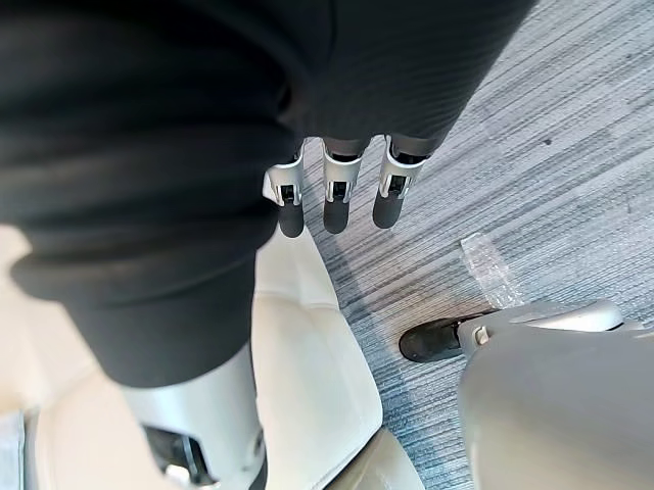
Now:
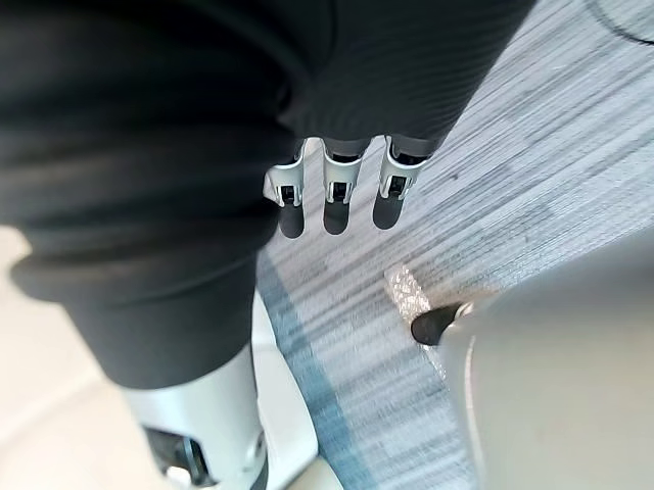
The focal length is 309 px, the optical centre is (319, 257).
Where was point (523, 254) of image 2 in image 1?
[625, 225]
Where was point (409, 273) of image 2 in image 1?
[490, 242]
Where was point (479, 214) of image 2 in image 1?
[575, 182]
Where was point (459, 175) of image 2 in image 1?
[552, 139]
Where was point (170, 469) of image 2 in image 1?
on the gripper
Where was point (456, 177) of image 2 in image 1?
[549, 141]
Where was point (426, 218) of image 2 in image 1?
[513, 185]
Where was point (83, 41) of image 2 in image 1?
on the gripper
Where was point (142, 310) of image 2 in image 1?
on the gripper
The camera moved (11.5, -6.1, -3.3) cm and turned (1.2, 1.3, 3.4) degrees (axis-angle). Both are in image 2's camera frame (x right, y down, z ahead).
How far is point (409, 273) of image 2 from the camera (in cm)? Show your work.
Same point in image 1: (490, 242)
Lens distortion: small
With the camera's turn undone = (490, 242) rotated by (-1.2, -1.3, -3.4) degrees = (480, 239)
Disparity in x = 480 - 409 = 71 px
Pixels from centre = 480 - 319 = 161 px
Depth = (focal length * move right - pixels from centre * move ahead) / disparity = (309 * 11.5 - 161 * (-3.3)) / 71 = (3553.5 - (-531.3)) / 71 = 4084.8 / 71 = 57.5 cm
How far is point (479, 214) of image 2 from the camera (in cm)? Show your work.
Same point in image 1: (575, 182)
Lens distortion: small
With the camera's turn undone = (575, 182) rotated by (-1.2, -1.3, -3.4) degrees = (558, 176)
Disparity in x = 558 - 479 = 79 px
Pixels from centre = 558 - 319 = 239 px
Depth = (focal length * move right - pixels from centre * move ahead) / disparity = (309 * 11.5 - 239 * (-3.3)) / 79 = (3553.5 - (-788.7)) / 79 = 4342.2 / 79 = 55.0 cm
